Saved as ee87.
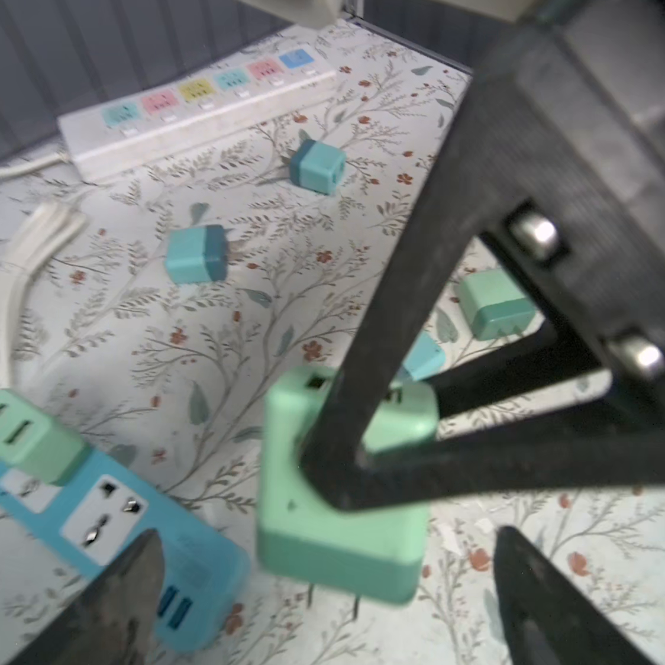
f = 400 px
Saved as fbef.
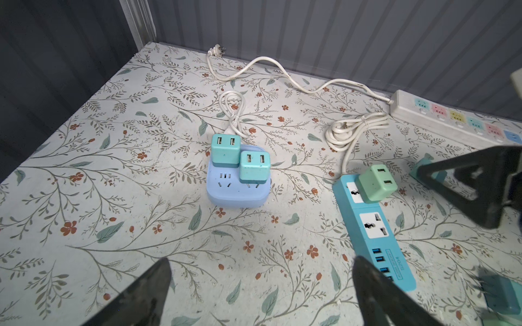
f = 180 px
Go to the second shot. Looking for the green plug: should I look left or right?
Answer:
right
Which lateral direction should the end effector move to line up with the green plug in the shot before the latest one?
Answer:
left
